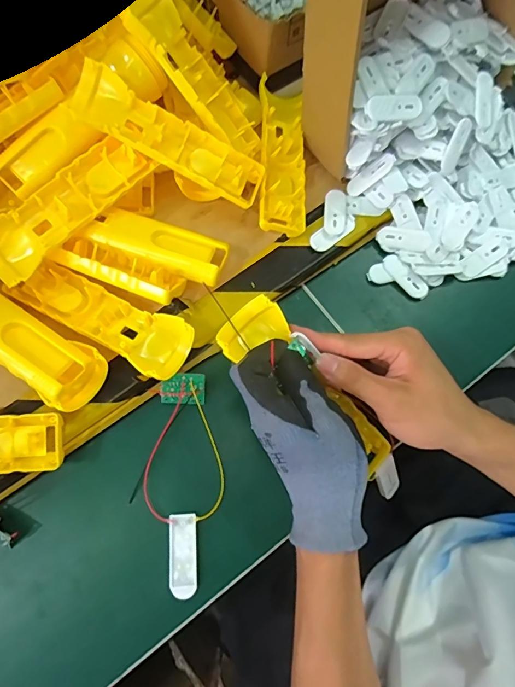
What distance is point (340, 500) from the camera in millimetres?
283

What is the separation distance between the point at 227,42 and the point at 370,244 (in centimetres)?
24.2

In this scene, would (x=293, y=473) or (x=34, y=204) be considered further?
(x=34, y=204)

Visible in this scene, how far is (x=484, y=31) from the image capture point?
0.365 m

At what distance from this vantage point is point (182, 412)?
0.349 meters

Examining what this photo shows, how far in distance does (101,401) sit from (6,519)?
0.109 meters

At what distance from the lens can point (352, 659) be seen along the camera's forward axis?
0.942 feet

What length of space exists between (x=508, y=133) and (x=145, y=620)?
0.539 m

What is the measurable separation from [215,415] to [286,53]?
0.340 m

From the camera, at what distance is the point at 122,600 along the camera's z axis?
317 millimetres

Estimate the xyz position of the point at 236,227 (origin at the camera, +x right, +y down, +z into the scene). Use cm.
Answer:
(-1.9, -10.8, 39.7)

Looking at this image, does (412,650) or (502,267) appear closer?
(412,650)

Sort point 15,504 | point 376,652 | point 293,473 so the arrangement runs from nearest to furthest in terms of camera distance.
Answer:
1. point 293,473
2. point 15,504
3. point 376,652

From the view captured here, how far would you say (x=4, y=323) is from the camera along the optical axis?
0.310m

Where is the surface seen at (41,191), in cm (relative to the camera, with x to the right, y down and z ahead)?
(-16.8, -11.9, 33.1)

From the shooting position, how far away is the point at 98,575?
322mm

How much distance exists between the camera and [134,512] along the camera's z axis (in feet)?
1.092

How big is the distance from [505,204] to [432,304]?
0.122 metres

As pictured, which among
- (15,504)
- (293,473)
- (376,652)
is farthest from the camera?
(376,652)

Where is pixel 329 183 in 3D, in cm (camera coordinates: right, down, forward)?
(6.8, -15.2, 40.4)

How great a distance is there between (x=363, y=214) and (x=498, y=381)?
2.646 feet

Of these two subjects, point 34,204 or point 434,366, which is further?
point 34,204

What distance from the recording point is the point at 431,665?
1.075ft
